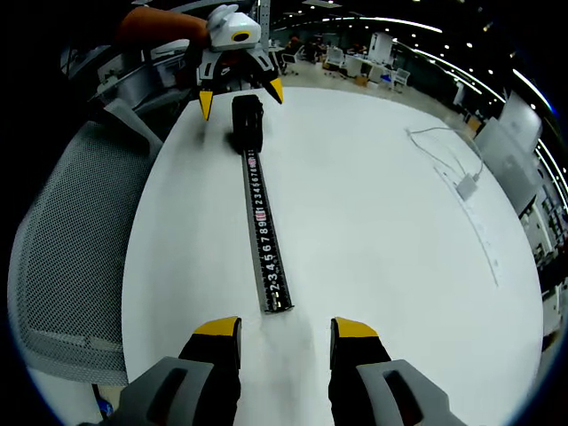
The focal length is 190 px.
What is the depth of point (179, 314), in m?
0.148
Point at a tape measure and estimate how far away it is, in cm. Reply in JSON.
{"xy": [269, 268], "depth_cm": 17.0}
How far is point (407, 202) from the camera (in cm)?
24.4
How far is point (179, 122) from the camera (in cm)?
36.5
